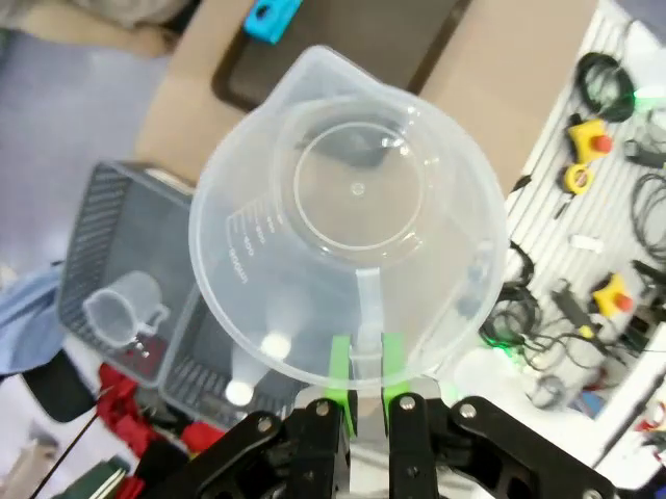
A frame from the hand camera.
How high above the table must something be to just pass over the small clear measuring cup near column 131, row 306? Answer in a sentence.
Measured up from the table, the highest point of the small clear measuring cup near column 131, row 306 is at 12.9 cm.
